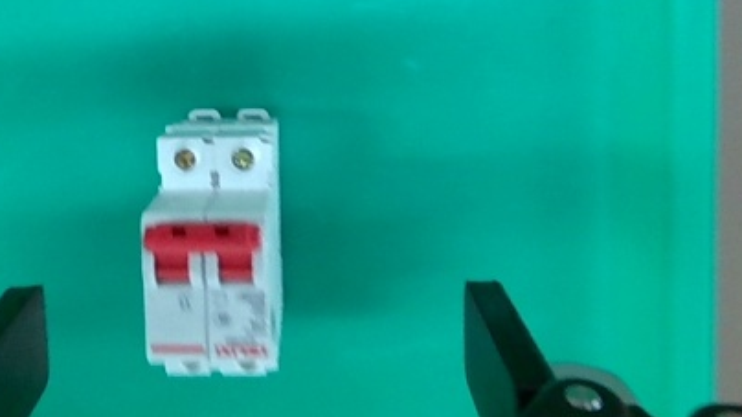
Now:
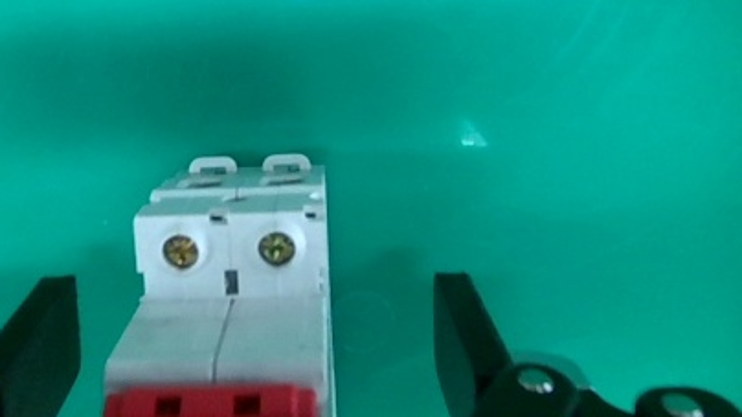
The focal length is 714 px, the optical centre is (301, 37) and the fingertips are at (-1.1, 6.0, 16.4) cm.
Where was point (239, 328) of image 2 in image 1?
[219, 201]
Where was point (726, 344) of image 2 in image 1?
[546, 243]
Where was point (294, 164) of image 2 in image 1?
[258, 115]
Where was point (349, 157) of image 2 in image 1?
[296, 112]
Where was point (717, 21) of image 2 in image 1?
[537, 28]
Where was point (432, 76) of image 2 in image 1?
[352, 59]
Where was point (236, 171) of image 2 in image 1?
[219, 119]
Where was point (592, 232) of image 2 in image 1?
[457, 165]
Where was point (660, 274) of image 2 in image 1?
[502, 195]
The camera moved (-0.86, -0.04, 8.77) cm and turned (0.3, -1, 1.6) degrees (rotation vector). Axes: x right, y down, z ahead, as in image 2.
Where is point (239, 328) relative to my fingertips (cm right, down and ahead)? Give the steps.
Match in image 1: (219, 201)
Lens distortion: small
With the camera's turn undone = (219, 201) rotated by (-0.3, 1, -1.6) degrees = (236, 207)
Parallax in y = 207 - 328 = -121 px
Pixels from centre = 207 - 37 = 170 px
Depth = (focal length * move down - pixels from centre * move ahead) / parallax = (714 * (-0.04) - 170 * 8.77) / (-121) = (-28.56 - 1490.9) / (-121) = -1519.46 / (-121) = 12.6 cm
Right of the camera = (x - centre x) * depth / focal length = (239 - 301) * 12.6 / 714 = -1.1 cm
Down from the camera = (y - centre y) * depth / focal length = (328 - 37) * 12.6 / 714 = 5.1 cm
From the fingertips = (right, down, depth) - fingertips = (-1.1, 5.1, 12.6) - (-1.1, 6.0, 16.4) = (0.0, -0.9, -3.8) cm
Between the fingers? maybe
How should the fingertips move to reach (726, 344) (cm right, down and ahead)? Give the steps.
Match in image 1: (546, 243)
Lens distortion: small
With the camera's turn undone = (546, 243) rotated by (-0.3, 1, -1.6) degrees = (566, 241)
Parallax in x = 566 - 726 = -160 px
Pixels from centre = 566 - 301 = 265 px
Depth = (focal length * move right - pixels from centre * move ahead) / parallax = (714 * (-0.86) - 265 * 8.77) / (-160) = (-614.04 - 2324.05) / (-160) = -2938.09 / (-160) = 18.4 cm
Right of the camera: about 11.1 cm
Down from the camera: about 8.0 cm
From the fingertips = (right, down, depth) - fingertips = (11.1, 8.0, 18.4) - (-1.1, 6.0, 16.4) = (12.2, 2.0, 2.0) cm
Between the fingers? no
